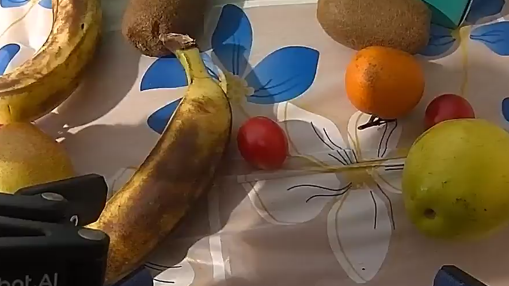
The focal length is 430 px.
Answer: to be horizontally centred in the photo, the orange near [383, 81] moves left.
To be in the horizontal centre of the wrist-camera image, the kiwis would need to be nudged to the left.
